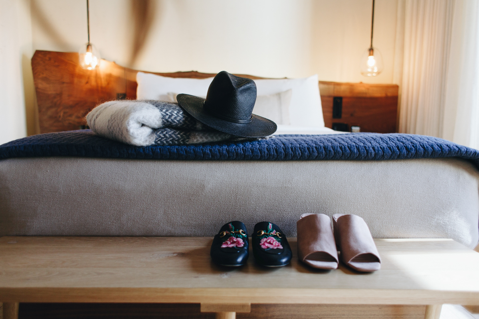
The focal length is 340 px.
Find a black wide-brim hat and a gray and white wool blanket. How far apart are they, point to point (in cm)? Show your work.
Black wide-brim hat: pixel (229, 107), depth ≈ 119.4 cm
Gray and white wool blanket: pixel (151, 124), depth ≈ 111.4 cm
Difference in the image plane ≈ 26.1 cm
Depth difference = 119.4 - 111.4 = 8.0 cm
Straight-line distance = sqrt(difference in the image plane^2 + depth difference^2) = sqrt(26.1^2 + 8.0^2) = 27.3 cm
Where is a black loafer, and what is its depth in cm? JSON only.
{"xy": [230, 245], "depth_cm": 95.5}
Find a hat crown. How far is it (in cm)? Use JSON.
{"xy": [231, 97], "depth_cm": 118.6}
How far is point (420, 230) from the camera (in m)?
1.173
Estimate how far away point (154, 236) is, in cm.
112.7
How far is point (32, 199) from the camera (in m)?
1.103
